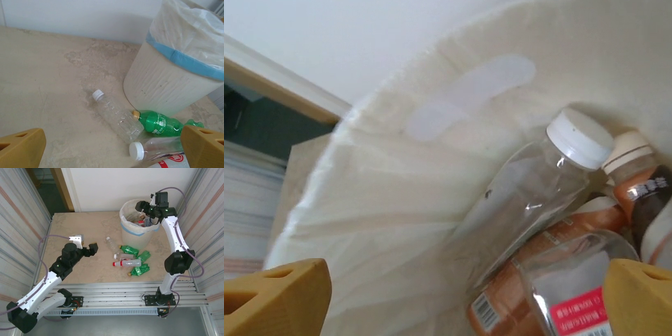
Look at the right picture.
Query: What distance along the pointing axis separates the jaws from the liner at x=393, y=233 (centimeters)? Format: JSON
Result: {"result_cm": 10.3}
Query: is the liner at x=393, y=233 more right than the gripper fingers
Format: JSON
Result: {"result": false}
